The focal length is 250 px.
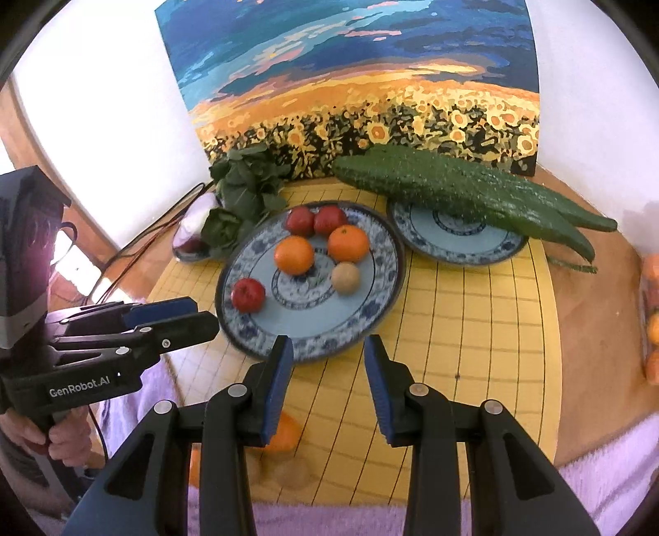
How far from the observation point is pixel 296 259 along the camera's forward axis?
21.3 centimetres

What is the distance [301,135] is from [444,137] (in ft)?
0.61

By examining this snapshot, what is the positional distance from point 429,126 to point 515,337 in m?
0.25

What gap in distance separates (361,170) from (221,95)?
0.24 m

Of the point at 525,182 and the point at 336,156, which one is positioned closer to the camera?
the point at 525,182

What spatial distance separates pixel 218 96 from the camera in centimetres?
27.0

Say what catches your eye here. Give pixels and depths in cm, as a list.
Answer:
- orange (284,433): 13.4 cm
- smaller plate (457,239): 20.8 cm
- blue patterned plate (371,305): 18.7 cm
- red apple (248,294): 19.9 cm

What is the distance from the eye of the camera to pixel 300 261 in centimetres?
21.4

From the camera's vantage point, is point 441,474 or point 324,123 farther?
point 324,123

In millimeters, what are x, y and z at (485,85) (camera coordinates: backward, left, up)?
(-186, -177, 218)

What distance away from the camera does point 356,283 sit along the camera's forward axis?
0.638 feet

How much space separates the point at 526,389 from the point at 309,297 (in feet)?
0.61

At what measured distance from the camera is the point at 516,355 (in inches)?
5.47

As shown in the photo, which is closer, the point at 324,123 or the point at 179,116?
the point at 324,123

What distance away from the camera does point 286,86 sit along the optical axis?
251 mm

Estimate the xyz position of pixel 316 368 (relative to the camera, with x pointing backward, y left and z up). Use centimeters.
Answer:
(-17.9, 1.0, -6.8)

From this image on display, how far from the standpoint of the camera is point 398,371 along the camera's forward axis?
9.1cm

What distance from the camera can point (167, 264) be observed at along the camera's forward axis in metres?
0.33
